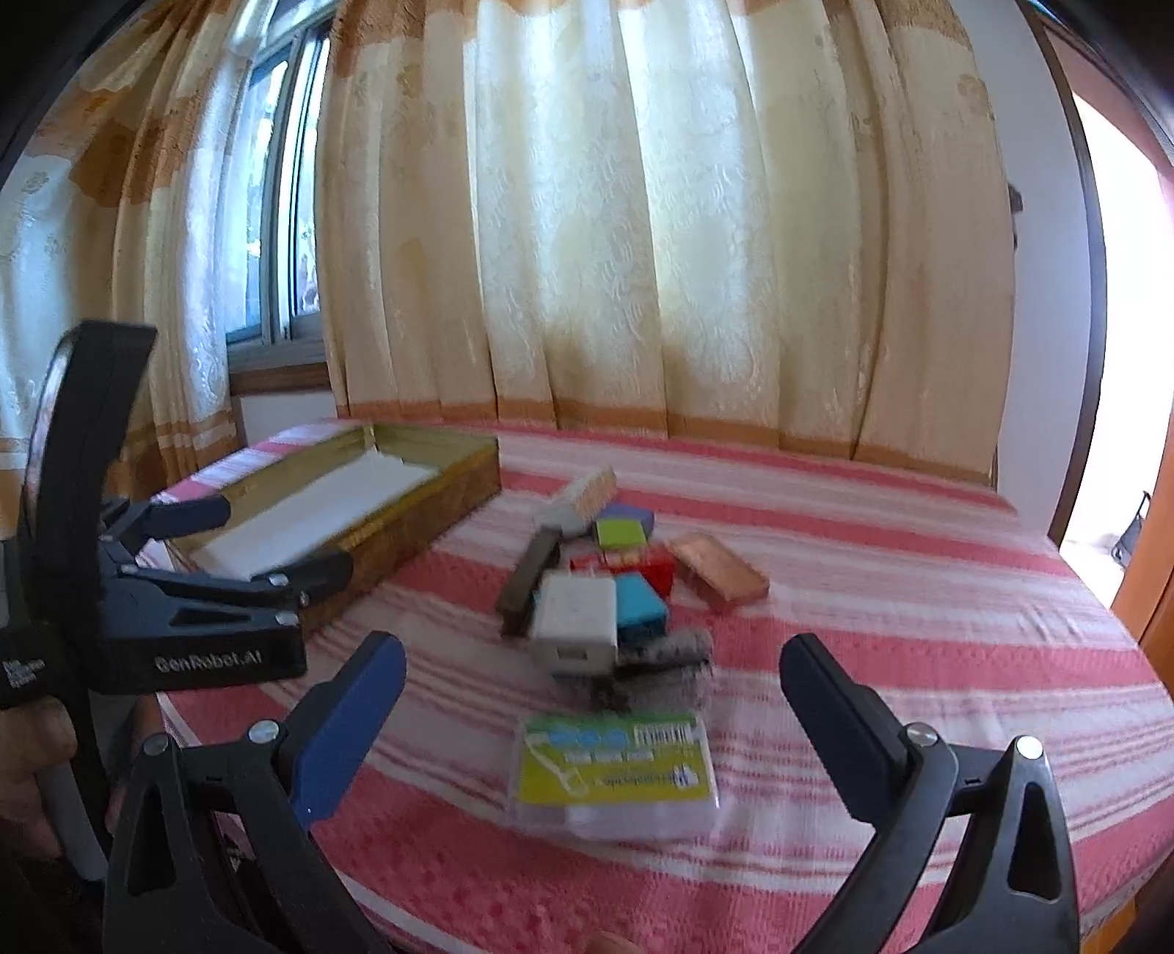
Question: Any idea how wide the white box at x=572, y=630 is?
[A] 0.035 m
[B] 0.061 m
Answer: [A]

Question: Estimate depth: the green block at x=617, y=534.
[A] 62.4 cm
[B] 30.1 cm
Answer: [B]

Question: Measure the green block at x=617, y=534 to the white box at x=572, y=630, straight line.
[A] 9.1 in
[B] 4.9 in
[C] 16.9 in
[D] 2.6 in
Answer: [B]

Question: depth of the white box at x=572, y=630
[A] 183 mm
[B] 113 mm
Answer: [A]

